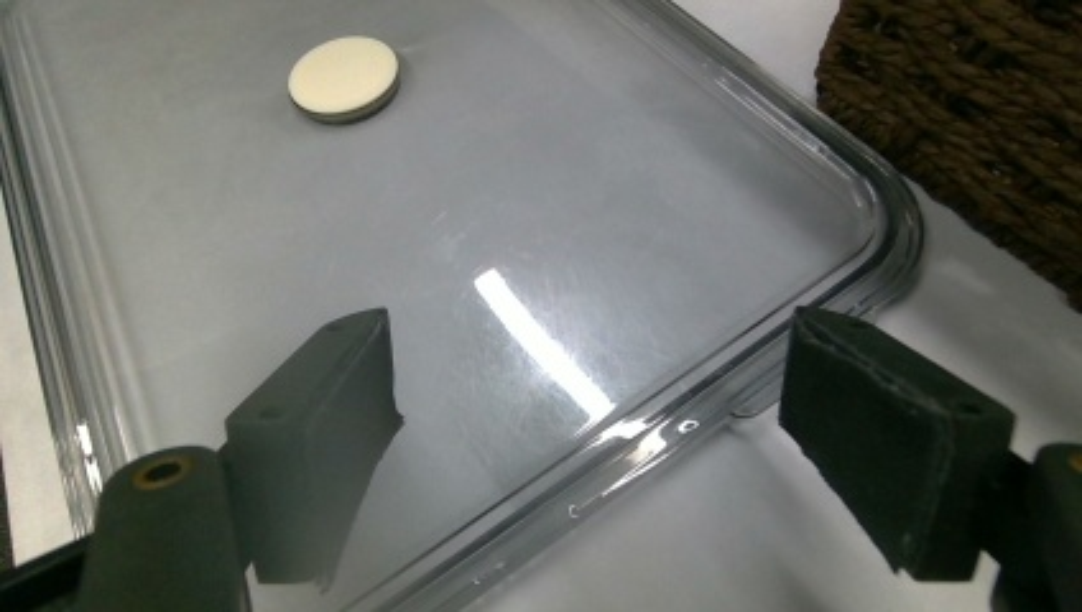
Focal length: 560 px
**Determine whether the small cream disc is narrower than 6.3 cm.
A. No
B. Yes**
B. Yes

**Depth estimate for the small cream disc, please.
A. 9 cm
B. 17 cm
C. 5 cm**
B. 17 cm

